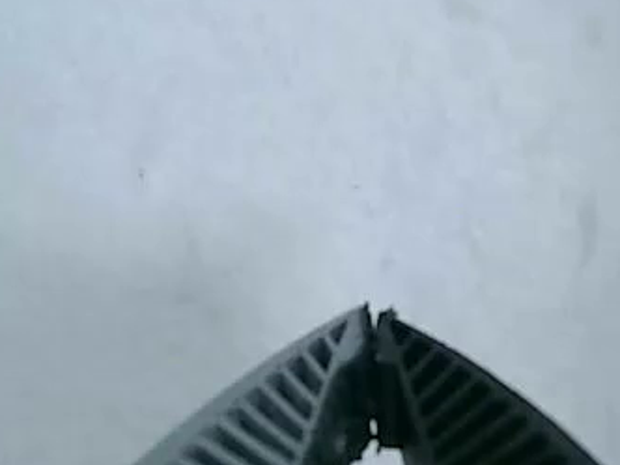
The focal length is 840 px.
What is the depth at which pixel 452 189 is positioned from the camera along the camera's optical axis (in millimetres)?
169

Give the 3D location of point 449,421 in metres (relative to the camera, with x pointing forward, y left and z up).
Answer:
(0.106, -0.017, -0.024)

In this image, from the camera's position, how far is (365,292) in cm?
17.2

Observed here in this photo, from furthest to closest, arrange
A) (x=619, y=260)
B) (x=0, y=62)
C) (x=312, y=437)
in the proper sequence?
(x=0, y=62) → (x=619, y=260) → (x=312, y=437)

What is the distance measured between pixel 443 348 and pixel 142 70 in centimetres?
9.8

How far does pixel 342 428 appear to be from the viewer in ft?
0.368

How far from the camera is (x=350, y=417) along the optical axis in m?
0.116

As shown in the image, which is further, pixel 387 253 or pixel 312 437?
pixel 387 253

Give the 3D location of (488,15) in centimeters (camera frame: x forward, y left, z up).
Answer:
(16.9, -3.7, 4.5)

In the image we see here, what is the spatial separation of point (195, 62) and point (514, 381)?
3.67 inches

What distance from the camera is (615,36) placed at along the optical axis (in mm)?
164

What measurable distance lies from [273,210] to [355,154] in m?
0.020

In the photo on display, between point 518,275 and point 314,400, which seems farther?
point 518,275

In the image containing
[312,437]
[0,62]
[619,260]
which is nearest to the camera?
[312,437]

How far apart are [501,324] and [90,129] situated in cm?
9.5

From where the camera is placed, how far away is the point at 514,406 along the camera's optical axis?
10.5 cm

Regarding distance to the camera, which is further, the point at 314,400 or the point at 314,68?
the point at 314,68

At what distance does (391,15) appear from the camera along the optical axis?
17.3 centimetres

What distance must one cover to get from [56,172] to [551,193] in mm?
103

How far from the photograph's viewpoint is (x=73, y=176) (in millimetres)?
184

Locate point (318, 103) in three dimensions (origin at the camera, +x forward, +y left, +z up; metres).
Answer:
(0.175, -0.002, 0.027)

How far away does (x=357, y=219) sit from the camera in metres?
0.173
